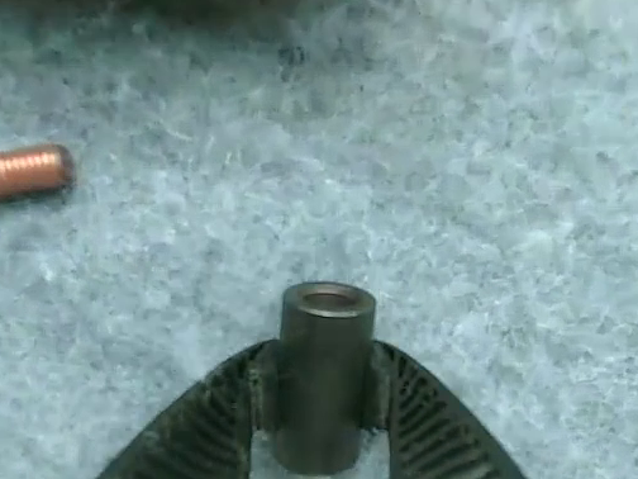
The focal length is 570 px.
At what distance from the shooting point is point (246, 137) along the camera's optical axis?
0.424 ft

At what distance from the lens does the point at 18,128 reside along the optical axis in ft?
0.436

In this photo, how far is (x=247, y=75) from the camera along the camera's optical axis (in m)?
0.129

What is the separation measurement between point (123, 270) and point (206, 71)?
4.8 cm

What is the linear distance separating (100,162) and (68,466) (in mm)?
70

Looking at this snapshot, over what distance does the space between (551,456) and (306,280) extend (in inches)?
2.69

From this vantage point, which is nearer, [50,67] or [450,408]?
[450,408]

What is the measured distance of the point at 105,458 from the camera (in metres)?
0.133

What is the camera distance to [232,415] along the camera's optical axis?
99mm

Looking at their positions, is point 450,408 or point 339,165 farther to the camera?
point 339,165

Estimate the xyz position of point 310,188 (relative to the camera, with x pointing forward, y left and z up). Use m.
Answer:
(0.128, 0.002, 0.011)

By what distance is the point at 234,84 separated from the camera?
0.129m

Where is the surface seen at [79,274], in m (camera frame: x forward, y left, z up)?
(0.132, 0.054, -0.008)

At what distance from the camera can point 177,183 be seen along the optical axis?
0.130 meters

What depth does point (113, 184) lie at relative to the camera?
0.431 feet

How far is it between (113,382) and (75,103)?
0.063 m

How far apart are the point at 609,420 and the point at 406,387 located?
0.054 metres

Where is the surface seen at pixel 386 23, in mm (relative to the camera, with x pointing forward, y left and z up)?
(128, -15, 48)

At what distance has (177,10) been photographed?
0.428 feet
